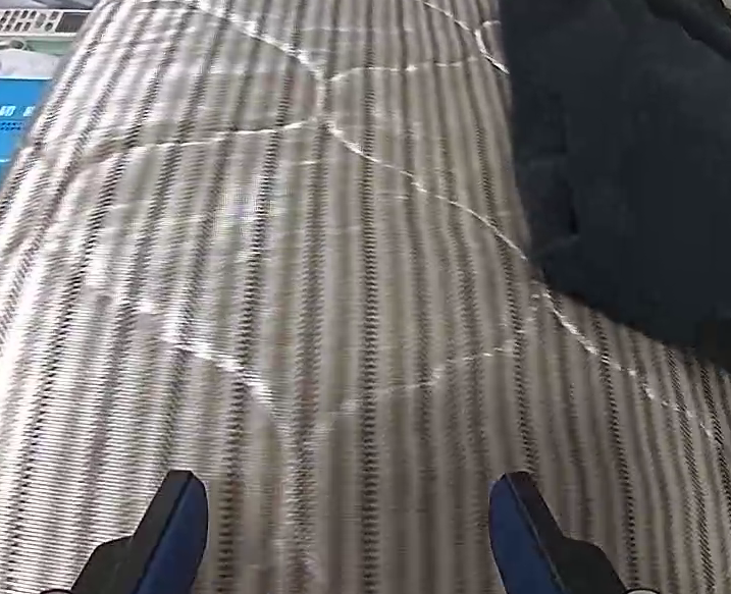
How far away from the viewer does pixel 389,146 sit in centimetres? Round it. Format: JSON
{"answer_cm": 22}
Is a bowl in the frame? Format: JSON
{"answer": false}
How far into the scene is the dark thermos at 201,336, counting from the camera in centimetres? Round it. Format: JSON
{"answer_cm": null}
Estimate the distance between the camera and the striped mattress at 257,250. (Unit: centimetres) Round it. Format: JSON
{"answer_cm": 18}
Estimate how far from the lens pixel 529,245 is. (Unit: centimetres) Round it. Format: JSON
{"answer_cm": 21}
